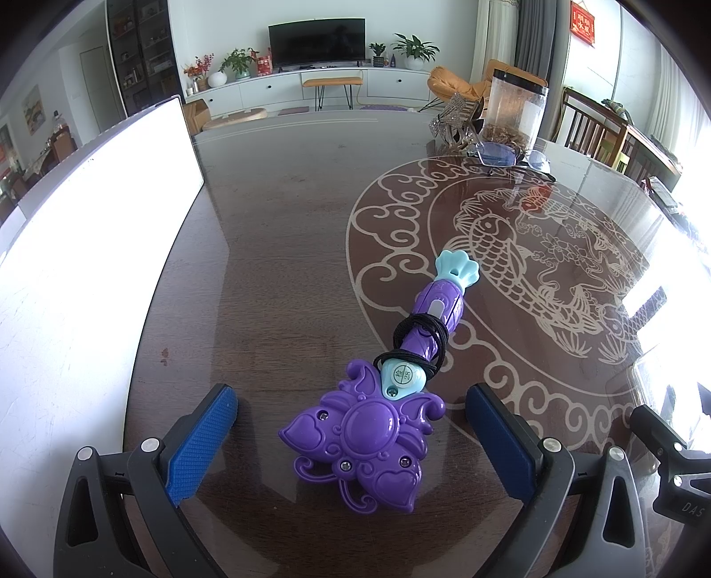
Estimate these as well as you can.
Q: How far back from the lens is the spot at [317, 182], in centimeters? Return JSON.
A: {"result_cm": 21.9}
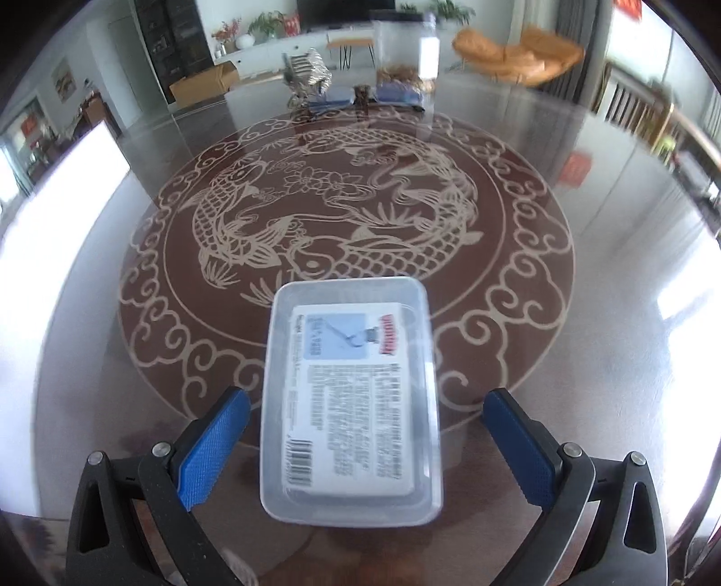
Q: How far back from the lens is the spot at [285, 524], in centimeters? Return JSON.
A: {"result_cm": 9.2}
